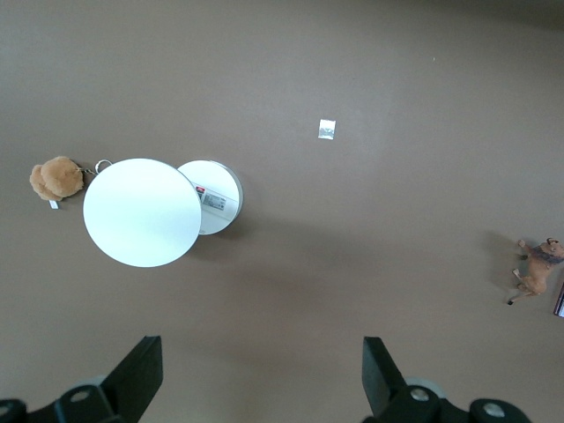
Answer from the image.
The segment joining the lion at x=538, y=270 and the stand at x=144, y=211 has a length of 57 centimeters.
The depth of pixel x=377, y=97 is 53 centimeters.
The stand at x=144, y=211 lies at roughly 35 centimeters from the camera.
The distance from the camera to the lion at x=538, y=270 is 53 centimeters.
